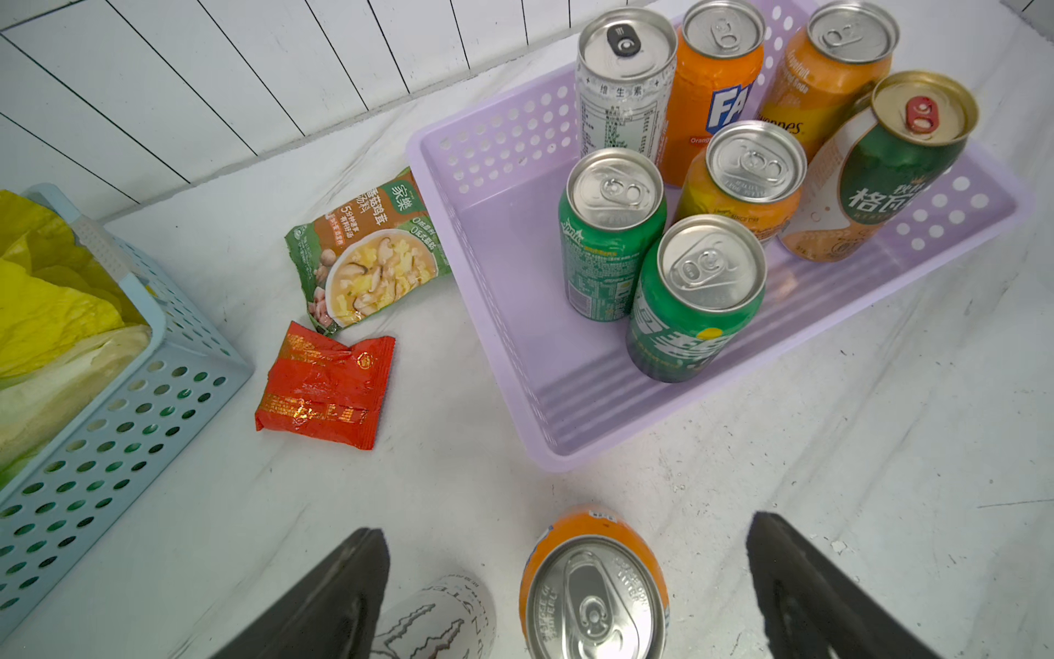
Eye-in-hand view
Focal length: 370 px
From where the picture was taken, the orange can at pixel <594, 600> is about 14.6 centimeters away.
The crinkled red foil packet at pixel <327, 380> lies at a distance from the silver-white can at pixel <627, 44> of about 29.1 centimeters.
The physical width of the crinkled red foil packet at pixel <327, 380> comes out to 8.9 centimeters.
